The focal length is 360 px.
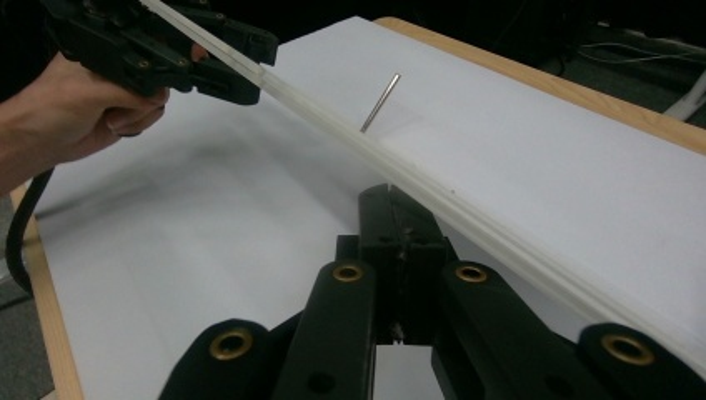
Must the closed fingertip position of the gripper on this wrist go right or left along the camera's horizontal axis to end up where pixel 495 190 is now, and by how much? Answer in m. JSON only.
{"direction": "right", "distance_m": 0.117}

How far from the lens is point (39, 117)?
0.245m

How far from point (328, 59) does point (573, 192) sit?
35.4cm

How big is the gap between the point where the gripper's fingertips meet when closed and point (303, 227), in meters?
0.198

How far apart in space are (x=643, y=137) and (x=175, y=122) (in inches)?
19.71

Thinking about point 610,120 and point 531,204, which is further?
point 610,120

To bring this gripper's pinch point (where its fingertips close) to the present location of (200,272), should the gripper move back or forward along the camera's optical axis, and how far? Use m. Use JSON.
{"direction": "forward", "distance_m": 0.167}

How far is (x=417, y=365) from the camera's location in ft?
0.732

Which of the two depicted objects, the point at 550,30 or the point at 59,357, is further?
the point at 550,30

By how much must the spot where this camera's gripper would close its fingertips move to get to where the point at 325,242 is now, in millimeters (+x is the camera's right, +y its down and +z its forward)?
(-30, 28, 180)

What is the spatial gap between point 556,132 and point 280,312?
12.55 inches

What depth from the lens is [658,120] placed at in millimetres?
397

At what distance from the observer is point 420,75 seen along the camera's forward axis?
460 mm

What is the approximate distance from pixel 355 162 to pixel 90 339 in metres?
0.251

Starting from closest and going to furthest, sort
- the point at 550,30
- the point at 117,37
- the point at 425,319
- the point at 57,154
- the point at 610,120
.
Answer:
the point at 425,319 → the point at 117,37 → the point at 57,154 → the point at 610,120 → the point at 550,30

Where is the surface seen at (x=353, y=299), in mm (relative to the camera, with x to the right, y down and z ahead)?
(0, 18, 65)

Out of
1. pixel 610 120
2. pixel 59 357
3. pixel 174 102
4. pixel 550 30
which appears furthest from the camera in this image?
pixel 550 30

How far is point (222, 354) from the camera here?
0.055m

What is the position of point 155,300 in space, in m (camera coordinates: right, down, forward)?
(-0.145, 0.075, 0.265)

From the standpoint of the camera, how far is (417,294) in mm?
80

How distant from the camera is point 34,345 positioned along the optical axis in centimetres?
90.5

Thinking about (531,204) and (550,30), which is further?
(550,30)

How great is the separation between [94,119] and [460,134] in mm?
319

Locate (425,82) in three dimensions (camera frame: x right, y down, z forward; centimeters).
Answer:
(9.1, -14.5, 44.9)

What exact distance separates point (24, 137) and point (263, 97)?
0.247 metres

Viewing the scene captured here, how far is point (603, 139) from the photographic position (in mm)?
355

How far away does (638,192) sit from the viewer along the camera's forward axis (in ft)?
1.004
